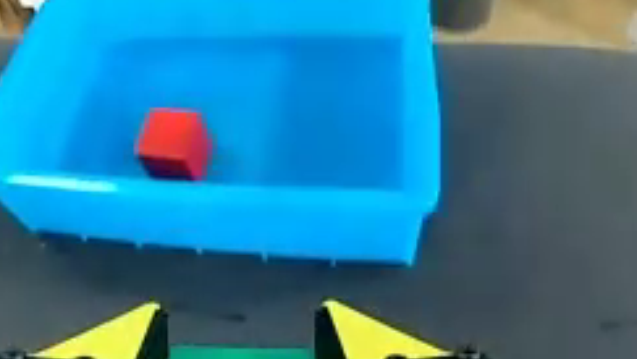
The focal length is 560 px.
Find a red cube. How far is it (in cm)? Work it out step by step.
Position in the image: (171, 140)
Opposite edges: (140, 141), (208, 147)
Span in pixels = √((208 − 140)² + (147 − 141)²) = 68 px
Real span ≈ 3.6 cm
Depth = focal length × real span / span in pixels = 560 × 3.6 / 68 = 29.6 cm
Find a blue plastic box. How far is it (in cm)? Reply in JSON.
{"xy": [300, 51], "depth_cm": 35.0}
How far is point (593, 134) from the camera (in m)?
0.279
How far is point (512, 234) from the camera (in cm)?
25.3
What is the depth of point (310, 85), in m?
0.332
